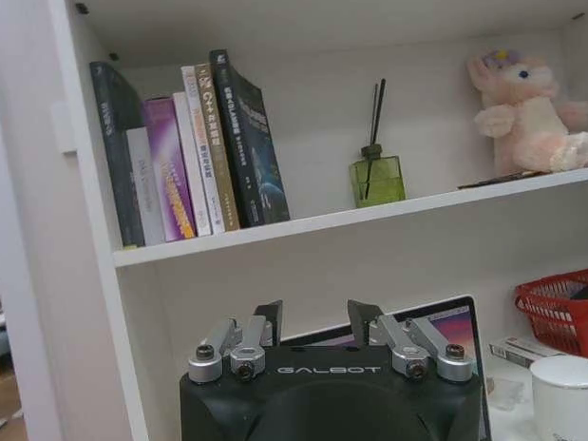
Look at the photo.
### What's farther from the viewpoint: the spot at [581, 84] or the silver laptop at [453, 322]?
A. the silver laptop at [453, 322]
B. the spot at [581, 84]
B

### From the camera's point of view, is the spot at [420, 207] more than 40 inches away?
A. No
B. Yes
A

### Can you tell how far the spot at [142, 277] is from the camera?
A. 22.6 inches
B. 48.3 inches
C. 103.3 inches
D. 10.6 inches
A

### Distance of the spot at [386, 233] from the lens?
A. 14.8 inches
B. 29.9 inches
B

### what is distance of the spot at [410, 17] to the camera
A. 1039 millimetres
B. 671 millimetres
B

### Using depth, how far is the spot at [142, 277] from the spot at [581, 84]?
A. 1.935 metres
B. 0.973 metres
B

